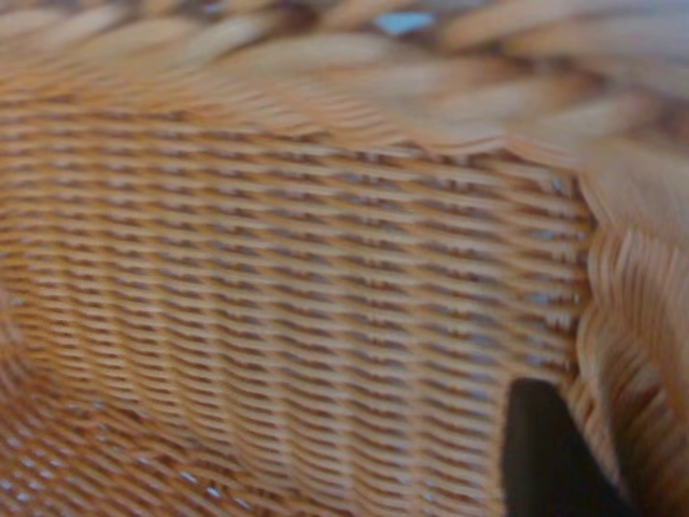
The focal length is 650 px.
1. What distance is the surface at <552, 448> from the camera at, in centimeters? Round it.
10 cm
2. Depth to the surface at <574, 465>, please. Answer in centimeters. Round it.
9 cm
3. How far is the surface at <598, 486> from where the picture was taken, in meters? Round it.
0.09 m
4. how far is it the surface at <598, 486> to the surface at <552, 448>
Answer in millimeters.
10 mm
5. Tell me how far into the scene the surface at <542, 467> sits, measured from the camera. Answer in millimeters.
94 mm
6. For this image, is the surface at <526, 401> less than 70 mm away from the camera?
no
